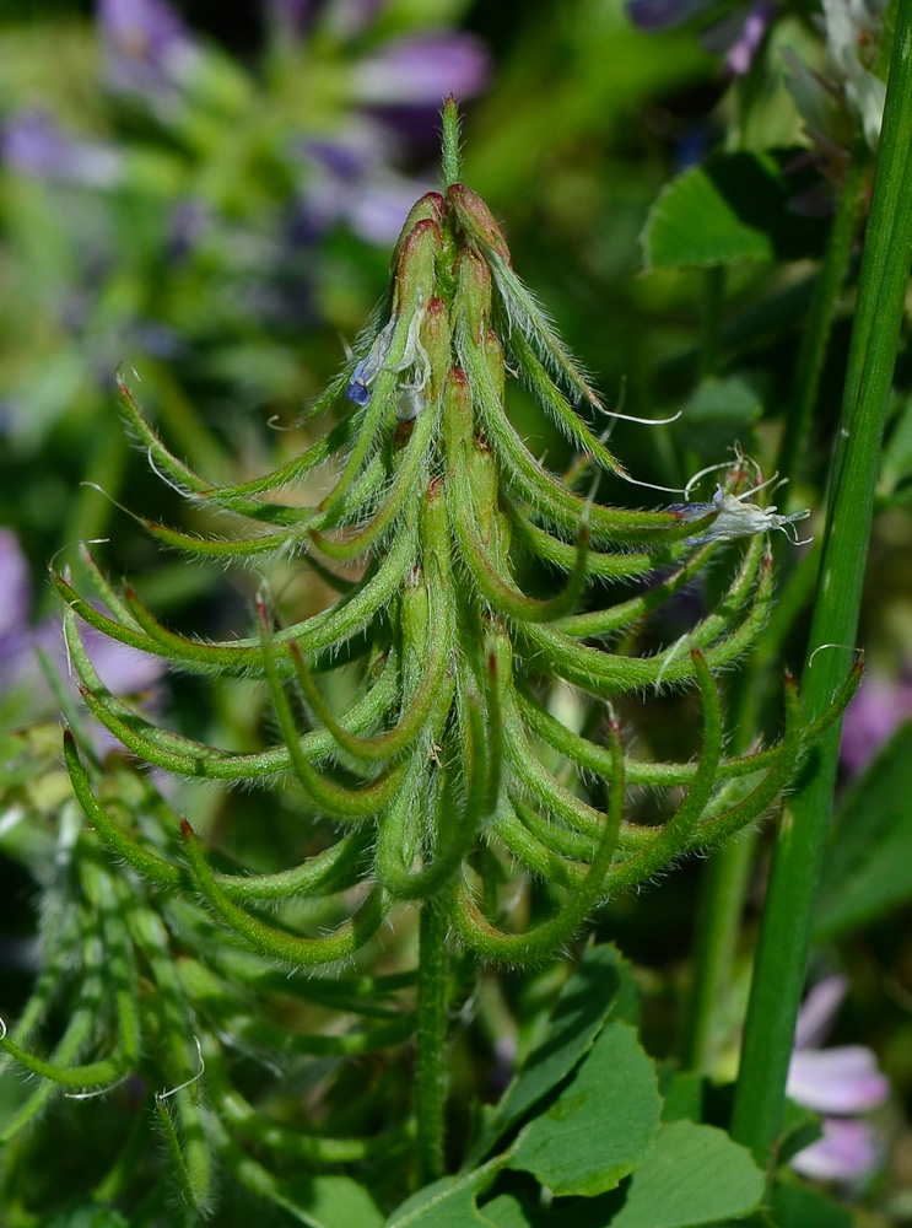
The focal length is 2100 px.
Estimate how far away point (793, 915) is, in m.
0.12
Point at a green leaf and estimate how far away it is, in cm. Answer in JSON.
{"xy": [567, 1032], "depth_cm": 12.9}
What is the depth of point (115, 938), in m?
0.13
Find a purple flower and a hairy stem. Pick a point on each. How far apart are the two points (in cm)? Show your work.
Purple flower: at (835, 1089), depth ≈ 16.8 cm
Hairy stem: at (432, 1043), depth ≈ 12.1 cm
Difference across the image ≈ 3.4 cm
Depth difference = 16.8 - 12.1 = 4.7 cm
Distance = sqrt(difference across the image^2 + depth difference^2) = sqrt(3.4^2 + 4.7^2) = 5.8 cm
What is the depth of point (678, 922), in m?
0.19
